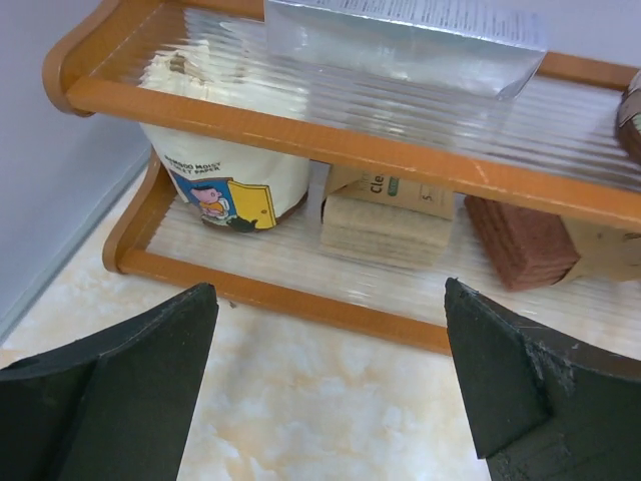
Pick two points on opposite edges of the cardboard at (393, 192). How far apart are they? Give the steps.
Actual span ≈ 10.2 cm
Edge pixels: (326, 180), (453, 203)
Span in the image = √((453 - 326)² + (203 - 180)²) = 129 px
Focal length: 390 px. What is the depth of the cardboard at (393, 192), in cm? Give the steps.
Distance from the camera = focal length × actual span / span in the image = 390 × 10.2 / 129 = 30.8 cm
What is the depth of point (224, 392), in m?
0.293
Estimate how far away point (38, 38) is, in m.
0.304
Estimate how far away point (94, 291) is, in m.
0.331
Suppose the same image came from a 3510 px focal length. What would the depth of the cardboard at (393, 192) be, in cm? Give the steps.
Distance from the camera = focal length × actual span / span in the image = 3510 × 10.2 / 129 = 277.5 cm
